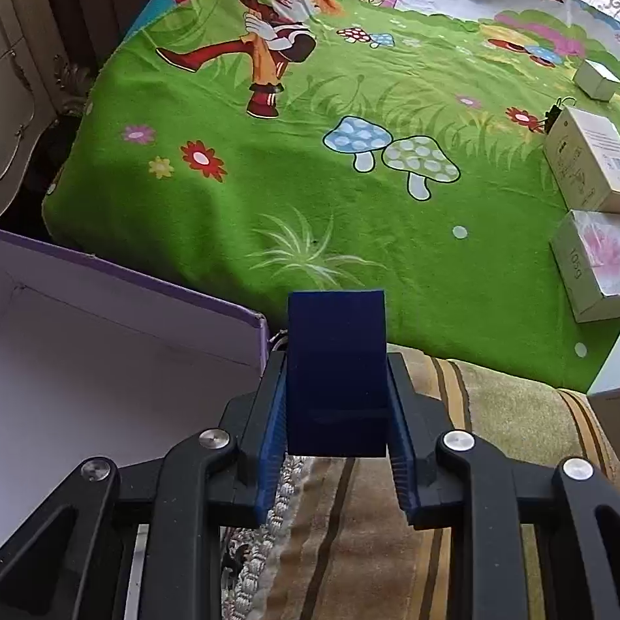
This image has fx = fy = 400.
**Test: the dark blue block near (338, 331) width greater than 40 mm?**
Nope

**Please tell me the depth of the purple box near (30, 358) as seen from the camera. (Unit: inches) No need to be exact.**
11

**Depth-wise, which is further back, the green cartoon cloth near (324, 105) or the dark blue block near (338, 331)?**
green cartoon cloth

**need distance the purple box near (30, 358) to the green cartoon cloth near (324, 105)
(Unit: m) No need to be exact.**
0.35

